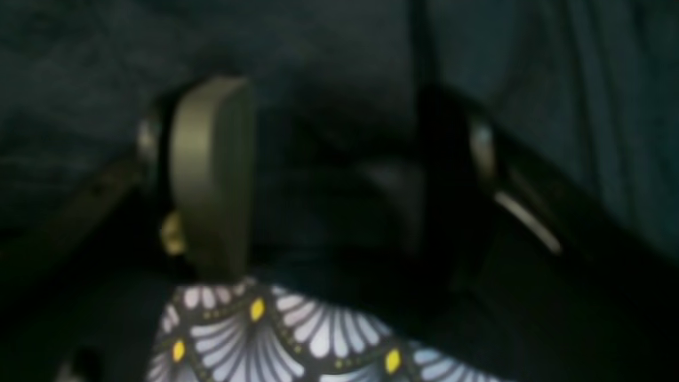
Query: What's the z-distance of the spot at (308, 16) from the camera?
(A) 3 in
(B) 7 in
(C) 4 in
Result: C
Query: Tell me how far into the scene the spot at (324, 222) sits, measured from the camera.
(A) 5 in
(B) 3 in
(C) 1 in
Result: A
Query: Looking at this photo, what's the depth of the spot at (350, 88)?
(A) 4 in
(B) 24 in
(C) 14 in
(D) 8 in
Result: A
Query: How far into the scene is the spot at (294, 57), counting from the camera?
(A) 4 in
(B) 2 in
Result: A
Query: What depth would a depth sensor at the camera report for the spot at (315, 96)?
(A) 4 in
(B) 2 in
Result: A
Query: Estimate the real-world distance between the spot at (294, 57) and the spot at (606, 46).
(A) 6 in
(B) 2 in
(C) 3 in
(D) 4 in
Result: C
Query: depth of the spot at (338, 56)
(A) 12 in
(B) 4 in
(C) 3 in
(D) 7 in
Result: B
